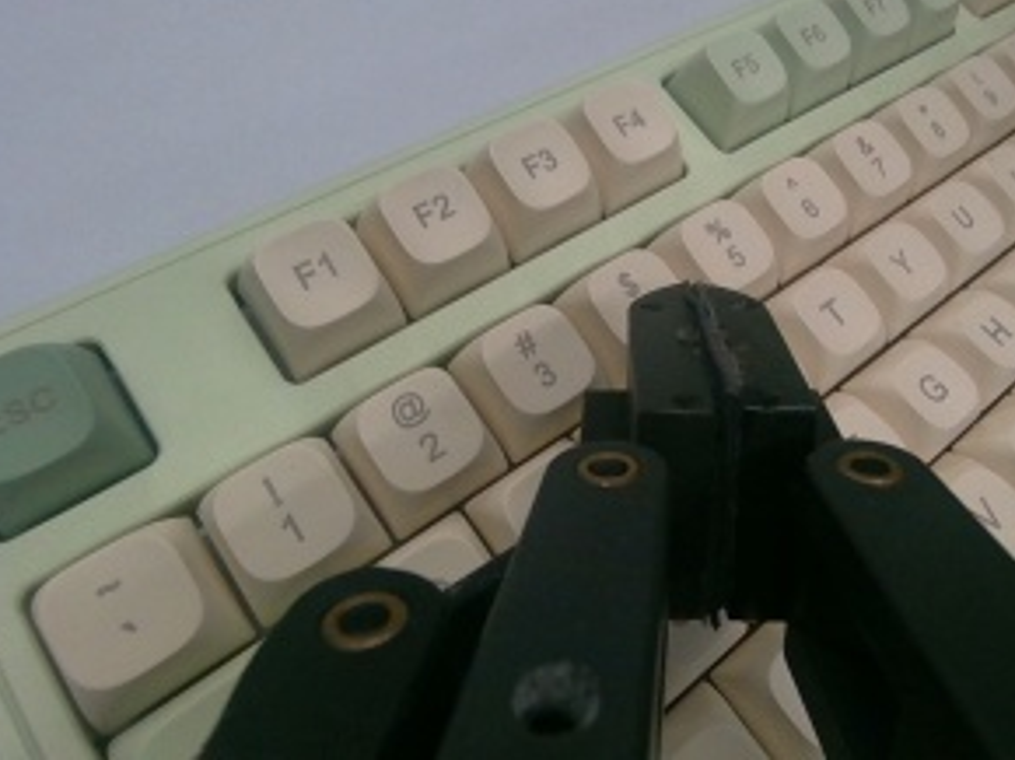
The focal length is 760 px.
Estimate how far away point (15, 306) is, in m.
0.134
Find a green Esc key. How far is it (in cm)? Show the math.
Pixel: (33, 429)
Edges: (0, 359), (77, 501)
Size in pixels = √((77 - 0)² + (501 - 359)²) = 162 px
True size ≈ 1.9 cm
Distance = focal length · true size / size in pixels = 760 · 1.9 / 162 = 8.9 cm
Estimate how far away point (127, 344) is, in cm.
10.3
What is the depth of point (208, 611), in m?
0.085
